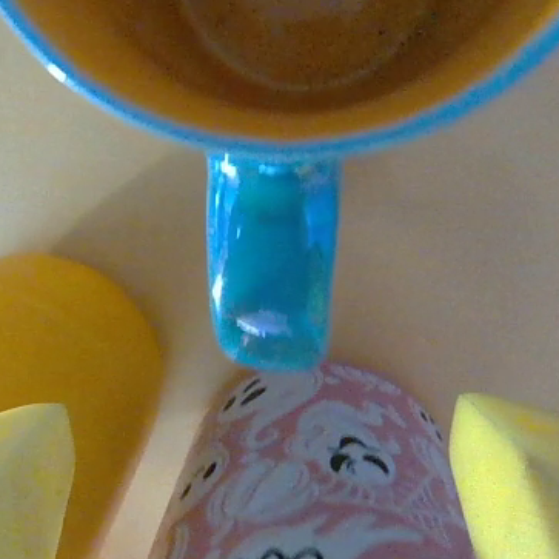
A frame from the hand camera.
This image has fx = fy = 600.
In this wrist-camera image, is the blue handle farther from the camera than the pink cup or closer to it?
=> closer
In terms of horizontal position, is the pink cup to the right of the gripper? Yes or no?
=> Yes
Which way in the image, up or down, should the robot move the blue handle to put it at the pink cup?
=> down
